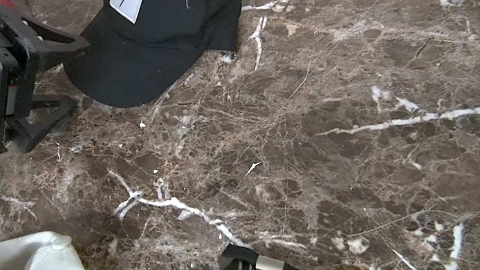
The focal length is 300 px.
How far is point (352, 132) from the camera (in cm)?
28.2
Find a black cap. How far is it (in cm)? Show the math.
Location: (170, 10)
Endpoints: (104, 5), (231, 51)
Span in pixels = √((231 - 104)² + (51 - 5)²) = 135 px
Actual span ≈ 15.2 cm
Depth = focal length × actual span / span in pixels = 300 × 15.2 / 135 = 33.8 cm
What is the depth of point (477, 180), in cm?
24.5
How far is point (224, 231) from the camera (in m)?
0.273
